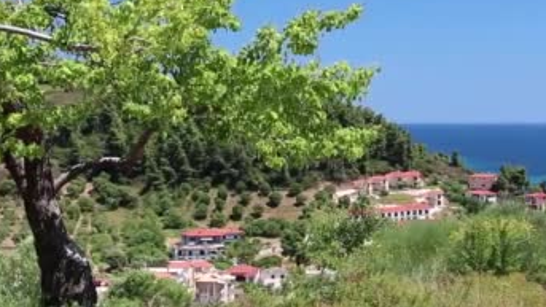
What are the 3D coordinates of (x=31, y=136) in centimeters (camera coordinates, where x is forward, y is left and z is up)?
(614, 169, 12)

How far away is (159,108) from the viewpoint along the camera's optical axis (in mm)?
4994

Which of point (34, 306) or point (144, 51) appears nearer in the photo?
point (144, 51)

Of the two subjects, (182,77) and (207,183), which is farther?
(207,183)

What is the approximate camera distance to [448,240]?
11.5m

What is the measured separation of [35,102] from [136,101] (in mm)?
675

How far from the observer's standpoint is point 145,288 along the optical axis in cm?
748

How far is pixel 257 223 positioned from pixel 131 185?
9.99 meters

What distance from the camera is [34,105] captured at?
5371mm

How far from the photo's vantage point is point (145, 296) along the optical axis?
7.32 meters

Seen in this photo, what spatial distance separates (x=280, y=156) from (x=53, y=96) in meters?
1.59

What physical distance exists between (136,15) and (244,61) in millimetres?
933

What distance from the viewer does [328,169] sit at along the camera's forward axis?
1668 inches

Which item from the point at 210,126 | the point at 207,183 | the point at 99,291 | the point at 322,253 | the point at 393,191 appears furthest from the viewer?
the point at 207,183

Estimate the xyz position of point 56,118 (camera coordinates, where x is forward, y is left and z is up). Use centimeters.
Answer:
(519, 128, 21)

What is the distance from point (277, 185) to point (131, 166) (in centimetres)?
3988

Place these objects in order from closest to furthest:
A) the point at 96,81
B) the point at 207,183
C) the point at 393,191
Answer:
the point at 96,81 → the point at 393,191 → the point at 207,183

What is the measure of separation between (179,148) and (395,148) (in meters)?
13.3

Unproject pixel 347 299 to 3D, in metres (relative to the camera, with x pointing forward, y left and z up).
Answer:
(7.76, -0.67, -1.30)

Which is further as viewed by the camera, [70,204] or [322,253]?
[70,204]

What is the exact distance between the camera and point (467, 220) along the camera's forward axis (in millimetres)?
12041

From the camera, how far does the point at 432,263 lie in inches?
422

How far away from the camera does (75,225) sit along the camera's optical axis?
1480 inches
